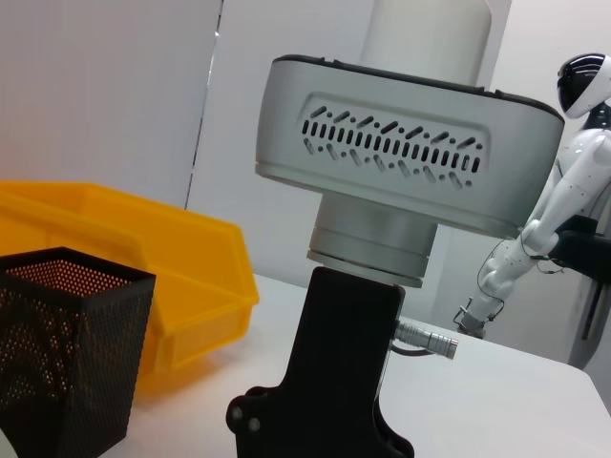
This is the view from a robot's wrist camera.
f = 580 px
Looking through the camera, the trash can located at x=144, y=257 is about 16.0 in away.
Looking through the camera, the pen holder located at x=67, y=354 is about 11.9 in away.
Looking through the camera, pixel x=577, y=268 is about 73.6 in away.
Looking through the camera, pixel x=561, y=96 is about 77.4 in away.
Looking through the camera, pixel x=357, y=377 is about 9.6 in away.
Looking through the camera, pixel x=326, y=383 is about 9.7 in away.
